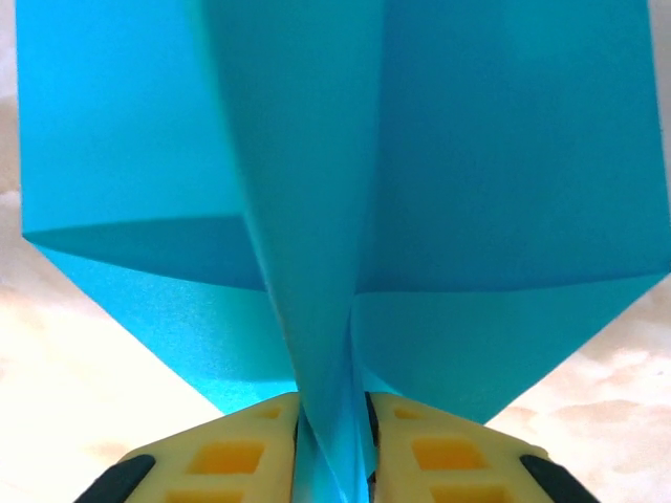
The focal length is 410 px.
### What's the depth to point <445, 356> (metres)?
0.090 m

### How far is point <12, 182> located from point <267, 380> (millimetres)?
86 mm

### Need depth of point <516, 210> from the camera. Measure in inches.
3.1 in

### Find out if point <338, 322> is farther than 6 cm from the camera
Yes

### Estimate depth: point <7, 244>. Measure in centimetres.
11.8 cm

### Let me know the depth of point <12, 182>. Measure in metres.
0.108 m

